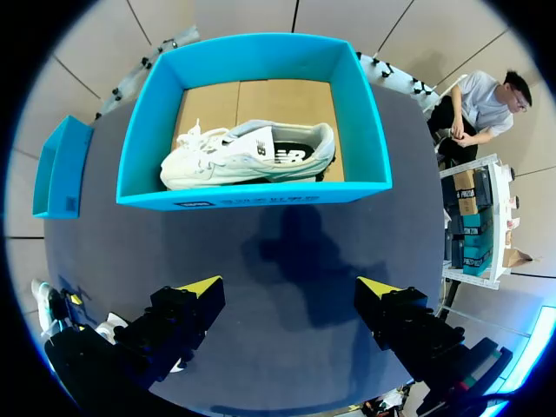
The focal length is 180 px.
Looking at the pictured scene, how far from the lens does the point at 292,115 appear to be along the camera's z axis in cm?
33.7

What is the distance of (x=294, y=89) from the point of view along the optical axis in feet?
1.12

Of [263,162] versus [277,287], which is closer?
[263,162]

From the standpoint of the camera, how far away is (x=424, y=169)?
1.227 feet

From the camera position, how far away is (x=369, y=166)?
0.25m

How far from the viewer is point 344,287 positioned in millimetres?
333

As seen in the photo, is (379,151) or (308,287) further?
(308,287)

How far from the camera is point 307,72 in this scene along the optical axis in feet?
1.04

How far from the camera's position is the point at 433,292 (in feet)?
1.18

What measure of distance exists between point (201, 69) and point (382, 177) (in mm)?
406

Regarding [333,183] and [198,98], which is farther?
[198,98]

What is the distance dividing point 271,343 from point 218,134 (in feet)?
1.31

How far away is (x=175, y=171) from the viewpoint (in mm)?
242

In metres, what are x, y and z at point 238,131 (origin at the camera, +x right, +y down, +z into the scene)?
(-0.070, -0.112, 0.225)

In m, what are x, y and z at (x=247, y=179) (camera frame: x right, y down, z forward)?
(-0.060, -0.048, 0.247)

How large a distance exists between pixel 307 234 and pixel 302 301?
129 mm

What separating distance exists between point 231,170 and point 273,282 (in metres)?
0.21
